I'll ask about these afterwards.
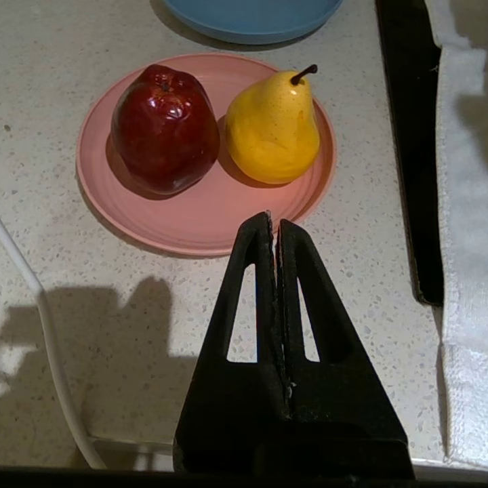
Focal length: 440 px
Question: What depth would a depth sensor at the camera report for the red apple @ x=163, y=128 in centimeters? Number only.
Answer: 27.5

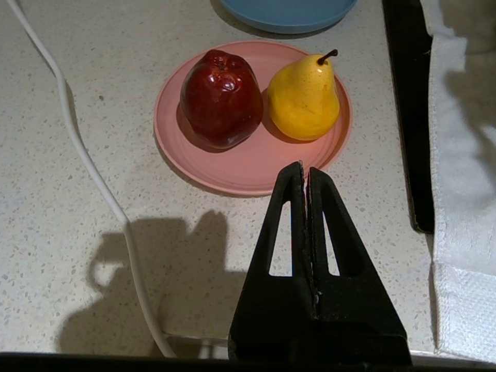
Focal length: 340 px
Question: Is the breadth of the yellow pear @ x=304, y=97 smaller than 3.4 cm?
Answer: No.

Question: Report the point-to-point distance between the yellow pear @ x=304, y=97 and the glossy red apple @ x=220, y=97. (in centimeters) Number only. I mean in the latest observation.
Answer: 7.3

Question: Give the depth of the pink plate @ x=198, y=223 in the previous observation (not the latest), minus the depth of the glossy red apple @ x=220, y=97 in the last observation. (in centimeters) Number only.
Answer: 5.2

